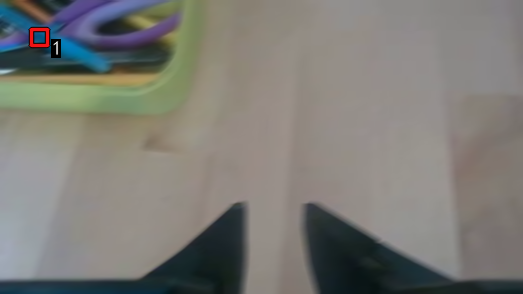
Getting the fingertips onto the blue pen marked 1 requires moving 152mm to the left, 68mm up and 125mm forward.
